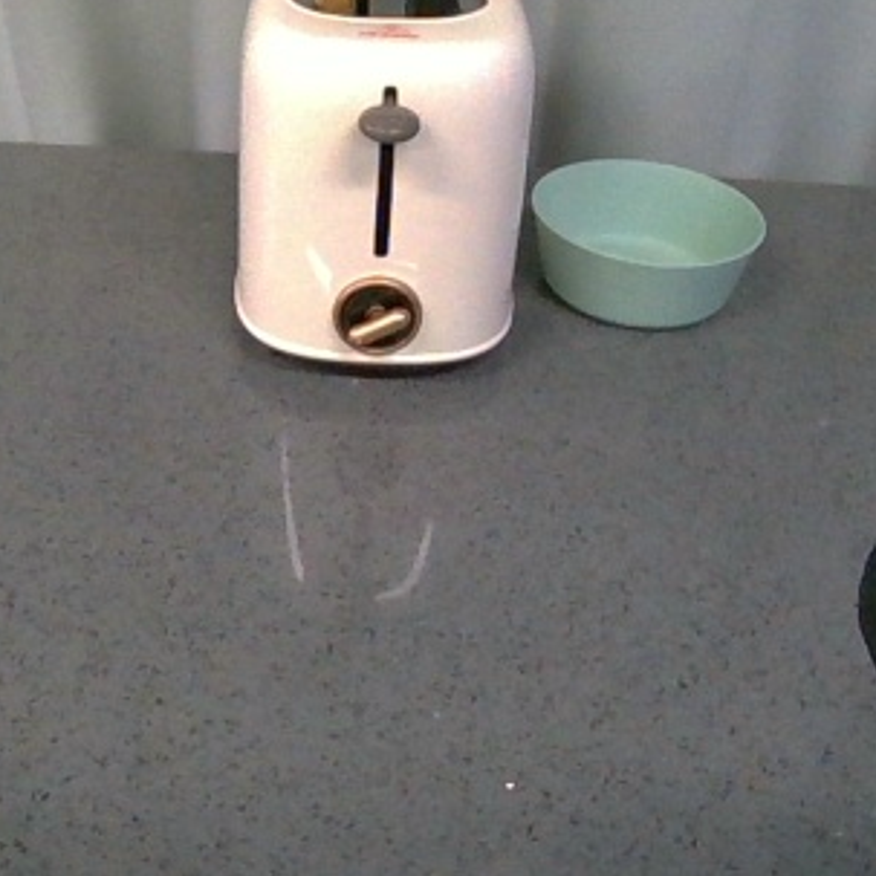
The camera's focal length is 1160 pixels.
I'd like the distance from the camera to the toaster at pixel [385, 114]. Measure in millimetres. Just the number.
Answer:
457
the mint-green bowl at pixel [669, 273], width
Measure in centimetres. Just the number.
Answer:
11.3
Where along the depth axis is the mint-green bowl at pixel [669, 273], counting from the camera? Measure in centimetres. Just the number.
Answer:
56.1
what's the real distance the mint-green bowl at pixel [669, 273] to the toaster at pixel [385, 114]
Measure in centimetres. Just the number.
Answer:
18.9
